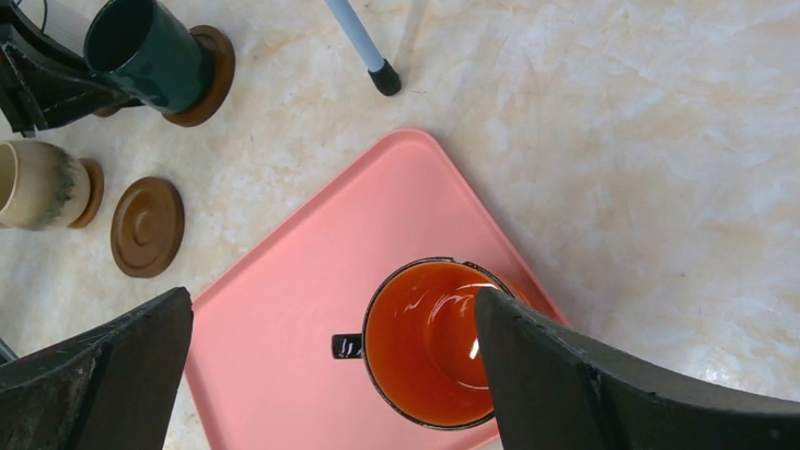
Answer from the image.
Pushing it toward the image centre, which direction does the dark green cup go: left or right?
right
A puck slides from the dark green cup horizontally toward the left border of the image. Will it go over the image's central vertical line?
no
